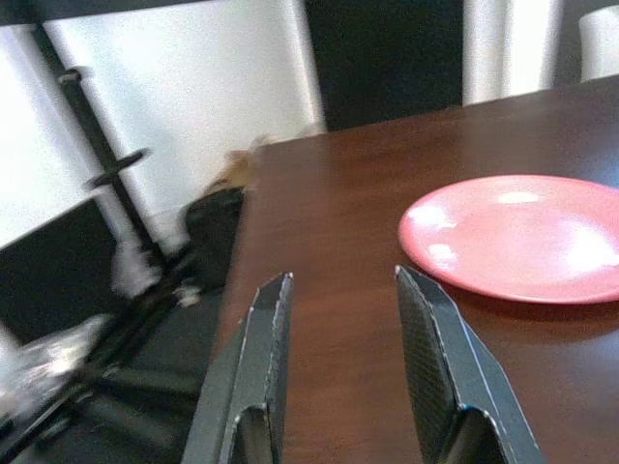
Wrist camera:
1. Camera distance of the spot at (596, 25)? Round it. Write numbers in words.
one hundred twenty centimetres
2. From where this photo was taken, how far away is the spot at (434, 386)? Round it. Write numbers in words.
seven centimetres
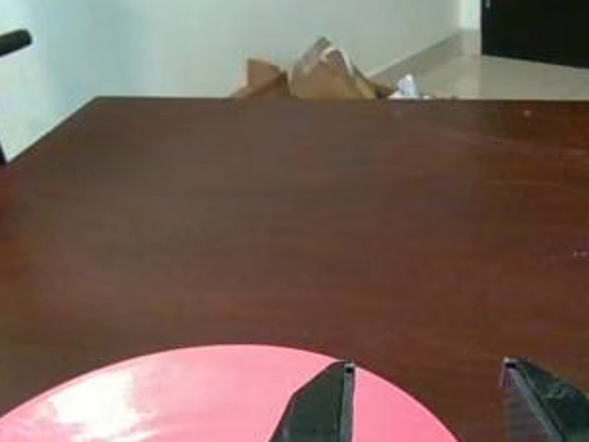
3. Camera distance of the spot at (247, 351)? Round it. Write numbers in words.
thirty-three centimetres
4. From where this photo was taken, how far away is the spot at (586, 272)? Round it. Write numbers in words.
thirty-eight centimetres
